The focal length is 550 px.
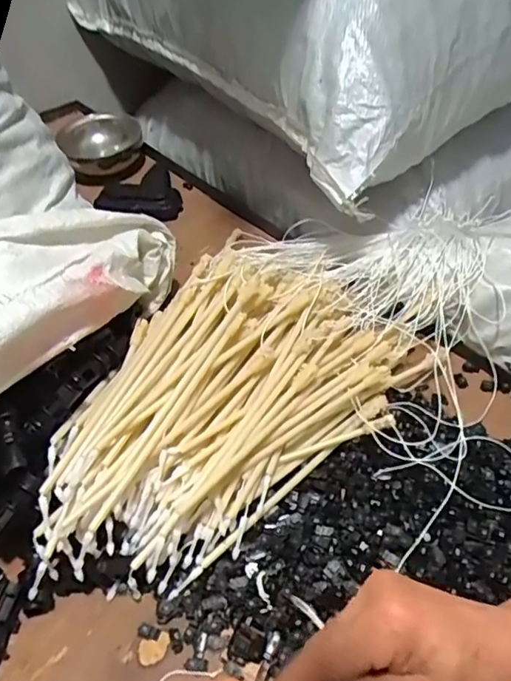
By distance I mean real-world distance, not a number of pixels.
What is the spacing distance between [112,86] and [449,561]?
2.704ft

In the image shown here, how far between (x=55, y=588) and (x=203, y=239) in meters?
0.415

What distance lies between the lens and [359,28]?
1.462 ft

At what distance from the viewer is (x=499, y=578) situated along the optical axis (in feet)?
1.255

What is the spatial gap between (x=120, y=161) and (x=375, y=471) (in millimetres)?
514

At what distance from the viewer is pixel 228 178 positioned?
0.736 meters

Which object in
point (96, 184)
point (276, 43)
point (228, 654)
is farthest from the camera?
point (96, 184)

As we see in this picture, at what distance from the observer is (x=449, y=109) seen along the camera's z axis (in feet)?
1.762

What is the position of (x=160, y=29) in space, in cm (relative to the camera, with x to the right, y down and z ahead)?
(-11.3, -36.9, 64.9)

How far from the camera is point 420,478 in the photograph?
0.435m

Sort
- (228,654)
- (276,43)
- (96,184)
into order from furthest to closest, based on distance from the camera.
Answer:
(96,184) → (276,43) → (228,654)

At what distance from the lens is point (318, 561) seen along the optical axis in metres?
0.403

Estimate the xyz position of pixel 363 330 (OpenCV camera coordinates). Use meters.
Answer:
(0.097, -0.009, 0.493)

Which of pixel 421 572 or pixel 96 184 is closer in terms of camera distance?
pixel 421 572

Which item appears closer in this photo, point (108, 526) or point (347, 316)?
point (108, 526)

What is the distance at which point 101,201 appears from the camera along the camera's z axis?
0.704 m

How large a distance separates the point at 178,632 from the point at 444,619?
198 millimetres

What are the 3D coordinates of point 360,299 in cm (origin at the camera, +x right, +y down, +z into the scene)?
(10.0, -4.0, 52.3)

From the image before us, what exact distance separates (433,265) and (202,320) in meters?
0.225

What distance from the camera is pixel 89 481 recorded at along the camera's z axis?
402mm

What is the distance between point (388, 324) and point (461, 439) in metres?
0.122

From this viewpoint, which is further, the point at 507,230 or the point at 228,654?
the point at 507,230

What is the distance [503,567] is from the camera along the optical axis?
1.271ft
